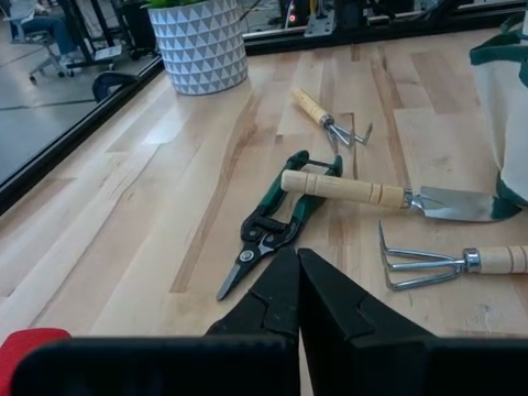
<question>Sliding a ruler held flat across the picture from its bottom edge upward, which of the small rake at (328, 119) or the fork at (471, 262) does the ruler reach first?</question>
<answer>The fork</answer>
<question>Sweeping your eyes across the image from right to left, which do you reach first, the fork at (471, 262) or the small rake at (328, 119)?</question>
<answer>The fork</answer>
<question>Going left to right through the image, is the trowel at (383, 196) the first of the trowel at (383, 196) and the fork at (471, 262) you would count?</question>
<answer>Yes</answer>
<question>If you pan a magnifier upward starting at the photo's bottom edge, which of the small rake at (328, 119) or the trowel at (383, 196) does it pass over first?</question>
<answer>The trowel</answer>
